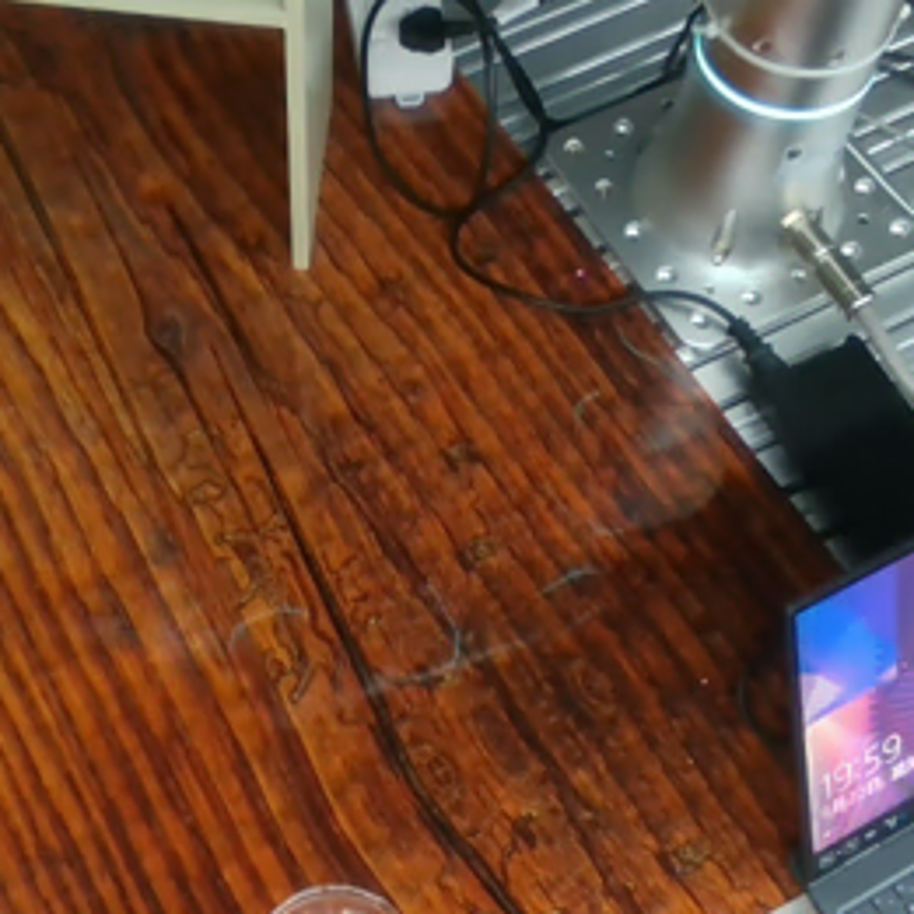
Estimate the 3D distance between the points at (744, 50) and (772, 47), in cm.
2.2
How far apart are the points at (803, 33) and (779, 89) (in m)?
0.052
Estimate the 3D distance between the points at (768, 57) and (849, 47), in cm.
5.0
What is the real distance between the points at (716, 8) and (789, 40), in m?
0.061
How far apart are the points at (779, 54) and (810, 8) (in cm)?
4.4
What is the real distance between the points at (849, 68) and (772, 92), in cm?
5.0
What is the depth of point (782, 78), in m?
1.050
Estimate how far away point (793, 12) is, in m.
1.001
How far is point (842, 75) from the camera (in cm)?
104.9
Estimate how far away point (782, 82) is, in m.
1.053
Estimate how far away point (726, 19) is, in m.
1.047
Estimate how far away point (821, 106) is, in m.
1.072
